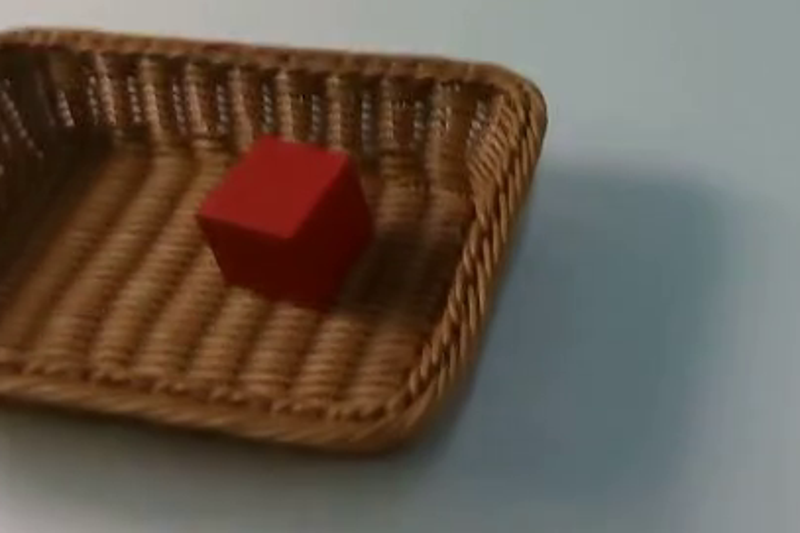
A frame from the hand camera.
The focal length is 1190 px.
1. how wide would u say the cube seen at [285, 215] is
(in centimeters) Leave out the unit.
7.3
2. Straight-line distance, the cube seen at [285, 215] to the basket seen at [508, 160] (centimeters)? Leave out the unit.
9.6
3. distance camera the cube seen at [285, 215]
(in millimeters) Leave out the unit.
504
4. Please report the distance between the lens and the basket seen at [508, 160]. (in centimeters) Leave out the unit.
50.1
